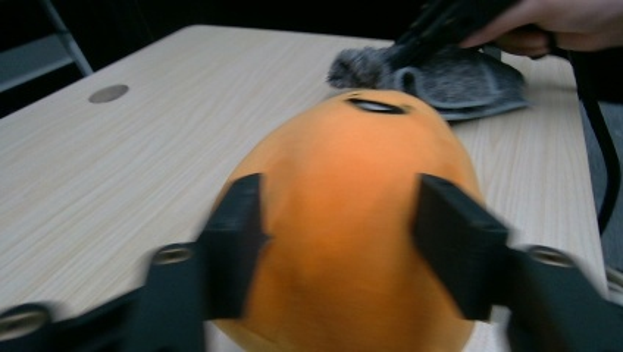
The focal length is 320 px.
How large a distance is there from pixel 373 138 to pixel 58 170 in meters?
0.329

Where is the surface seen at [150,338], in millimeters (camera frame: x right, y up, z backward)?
(-23, -24, -46)

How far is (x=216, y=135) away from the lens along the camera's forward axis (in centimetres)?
32.1

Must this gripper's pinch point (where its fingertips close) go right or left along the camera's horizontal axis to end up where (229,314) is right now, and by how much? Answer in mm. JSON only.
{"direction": "left", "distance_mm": 28}

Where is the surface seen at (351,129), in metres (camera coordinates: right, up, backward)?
(0.013, 0.015, -0.104)

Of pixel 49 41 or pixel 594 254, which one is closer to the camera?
pixel 594 254

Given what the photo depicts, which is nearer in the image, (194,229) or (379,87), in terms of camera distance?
(194,229)

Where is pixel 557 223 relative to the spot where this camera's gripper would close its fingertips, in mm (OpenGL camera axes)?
(154, -24, -97)

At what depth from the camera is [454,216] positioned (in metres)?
0.076

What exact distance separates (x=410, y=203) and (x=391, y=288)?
2.6cm

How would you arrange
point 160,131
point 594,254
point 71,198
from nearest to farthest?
point 594,254 → point 71,198 → point 160,131

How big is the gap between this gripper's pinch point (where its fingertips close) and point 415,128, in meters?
0.037

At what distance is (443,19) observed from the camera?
0.839 feet

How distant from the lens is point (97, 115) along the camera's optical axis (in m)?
0.376

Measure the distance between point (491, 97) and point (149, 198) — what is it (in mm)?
316

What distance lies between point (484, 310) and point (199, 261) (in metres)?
0.065

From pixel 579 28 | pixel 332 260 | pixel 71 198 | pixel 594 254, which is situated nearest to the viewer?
pixel 332 260

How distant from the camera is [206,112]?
35.6cm

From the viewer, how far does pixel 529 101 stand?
0.317 metres

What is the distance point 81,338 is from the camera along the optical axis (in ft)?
0.201

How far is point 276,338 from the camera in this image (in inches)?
3.76

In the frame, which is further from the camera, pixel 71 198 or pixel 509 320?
pixel 71 198

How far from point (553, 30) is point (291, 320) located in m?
0.301

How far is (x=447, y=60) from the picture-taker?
0.299 meters

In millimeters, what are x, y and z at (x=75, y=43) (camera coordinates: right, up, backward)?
(-1253, 707, -1678)

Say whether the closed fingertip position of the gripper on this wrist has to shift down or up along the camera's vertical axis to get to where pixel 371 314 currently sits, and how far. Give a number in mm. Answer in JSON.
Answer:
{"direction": "down", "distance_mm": 32}

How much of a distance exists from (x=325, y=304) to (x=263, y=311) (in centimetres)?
1.9
